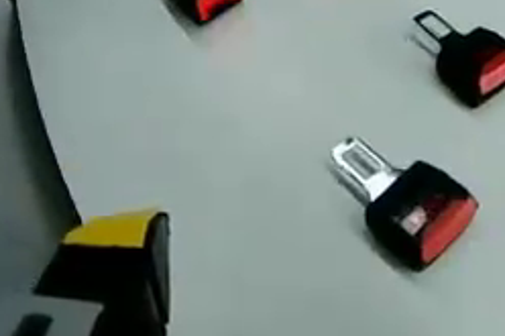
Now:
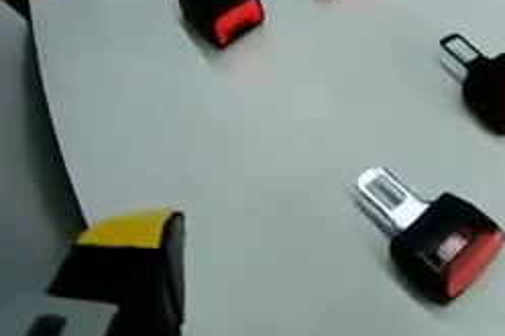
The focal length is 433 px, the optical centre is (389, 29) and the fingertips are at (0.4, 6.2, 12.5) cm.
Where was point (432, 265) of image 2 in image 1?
[407, 231]
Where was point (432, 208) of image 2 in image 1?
[405, 176]
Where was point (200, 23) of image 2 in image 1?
[182, 1]
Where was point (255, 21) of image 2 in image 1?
out of view
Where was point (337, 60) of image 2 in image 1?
[313, 36]
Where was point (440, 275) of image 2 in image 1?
[415, 242]
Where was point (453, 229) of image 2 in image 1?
[426, 196]
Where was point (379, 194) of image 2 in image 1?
[355, 164]
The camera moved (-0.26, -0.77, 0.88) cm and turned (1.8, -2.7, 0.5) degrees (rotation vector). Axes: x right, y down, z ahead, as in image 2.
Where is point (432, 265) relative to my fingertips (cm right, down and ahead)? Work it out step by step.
In image 1: (407, 231)
Lens distortion: too large to triangulate
Estimated depth: about 19.0 cm
Right of the camera: about 2.1 cm
Down from the camera: about 11.6 cm
Offset = (right, down, depth) - fingertips = (2.1, 11.6, 19.0) - (0.4, 6.2, 12.5) = (1.7, 5.4, 6.5) cm
Between the fingers? no
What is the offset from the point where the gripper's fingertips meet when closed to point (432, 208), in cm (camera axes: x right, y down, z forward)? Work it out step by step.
In image 1: (405, 176)
Lens distortion: too large to triangulate
Estimated depth: about 21.6 cm
Right of the camera: about 2.3 cm
Down from the camera: about 9.5 cm
Offset = (right, down, depth) - fingertips = (2.3, 9.5, 21.6) - (0.4, 6.2, 12.5) = (1.9, 3.3, 9.1) cm
Between the fingers? no
